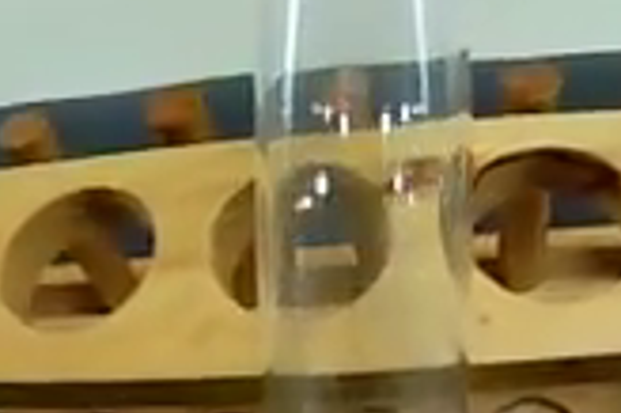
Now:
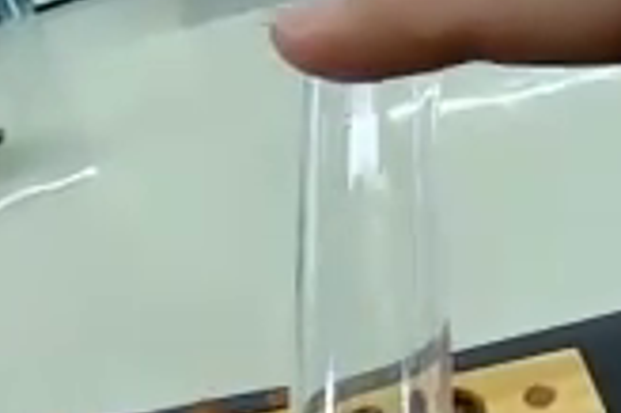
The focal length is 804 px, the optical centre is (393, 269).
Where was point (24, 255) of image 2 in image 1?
out of view
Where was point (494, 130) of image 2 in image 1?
out of view
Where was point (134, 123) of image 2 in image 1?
out of view
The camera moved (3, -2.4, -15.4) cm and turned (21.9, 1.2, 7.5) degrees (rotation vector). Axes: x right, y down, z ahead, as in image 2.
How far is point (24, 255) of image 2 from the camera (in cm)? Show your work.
Match in image 1: out of view, so can't triangulate
Depth by eye: about 220.1 cm
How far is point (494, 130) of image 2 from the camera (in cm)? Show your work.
Match in image 1: out of view, so can't triangulate
Depth by eye: about 235.1 cm
